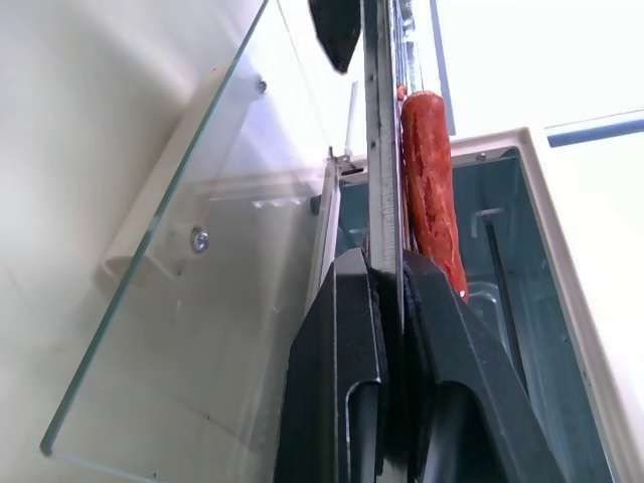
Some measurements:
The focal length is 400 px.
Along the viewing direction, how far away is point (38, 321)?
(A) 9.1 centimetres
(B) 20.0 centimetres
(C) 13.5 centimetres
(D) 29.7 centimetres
C
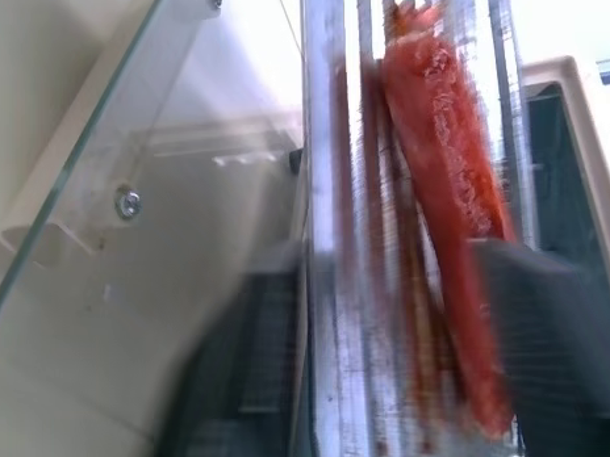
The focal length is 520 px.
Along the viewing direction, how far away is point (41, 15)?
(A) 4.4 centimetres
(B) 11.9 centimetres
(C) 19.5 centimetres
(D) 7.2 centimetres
C
